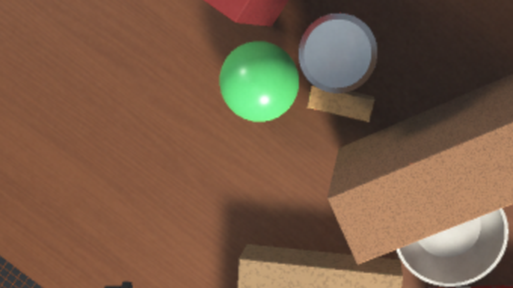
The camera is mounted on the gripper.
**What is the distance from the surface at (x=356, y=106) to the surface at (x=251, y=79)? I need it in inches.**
About 3.6 in.

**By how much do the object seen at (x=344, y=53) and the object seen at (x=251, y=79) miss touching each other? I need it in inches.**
About 0.6 in.

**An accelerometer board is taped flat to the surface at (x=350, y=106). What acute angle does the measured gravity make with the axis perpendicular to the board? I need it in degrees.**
About 0 degrees.

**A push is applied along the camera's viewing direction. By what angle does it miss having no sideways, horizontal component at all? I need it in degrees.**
About 13 degrees.

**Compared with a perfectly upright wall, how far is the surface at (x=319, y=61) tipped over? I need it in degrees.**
About 90 degrees.

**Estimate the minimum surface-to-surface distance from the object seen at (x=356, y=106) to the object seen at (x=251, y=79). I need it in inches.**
About 0.4 in.

